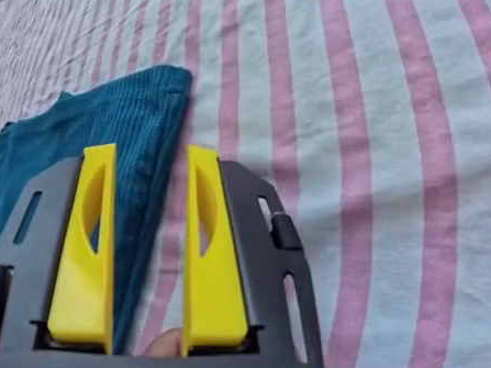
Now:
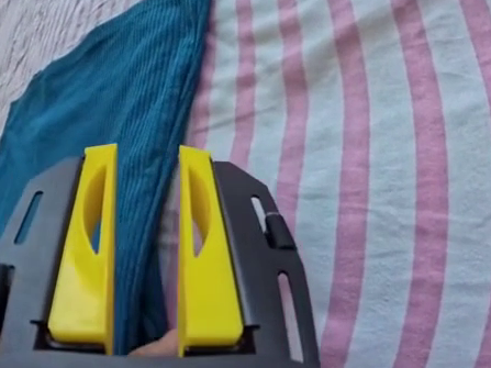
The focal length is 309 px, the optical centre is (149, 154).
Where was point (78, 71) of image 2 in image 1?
[44, 141]
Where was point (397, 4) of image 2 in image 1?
[427, 182]
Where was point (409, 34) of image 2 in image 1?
[432, 229]
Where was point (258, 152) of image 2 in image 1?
hidden
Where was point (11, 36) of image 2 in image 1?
out of view
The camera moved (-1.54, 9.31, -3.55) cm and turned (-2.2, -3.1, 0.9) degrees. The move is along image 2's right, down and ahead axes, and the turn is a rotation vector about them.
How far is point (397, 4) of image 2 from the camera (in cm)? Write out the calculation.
Same point in image 1: (427, 182)
Lens distortion: too large to triangulate
Depth by eye ≈ 13.2 cm
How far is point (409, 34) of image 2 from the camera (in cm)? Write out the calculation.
Same point in image 1: (432, 229)
Lens distortion: too large to triangulate
Depth by eye ≈ 12.8 cm
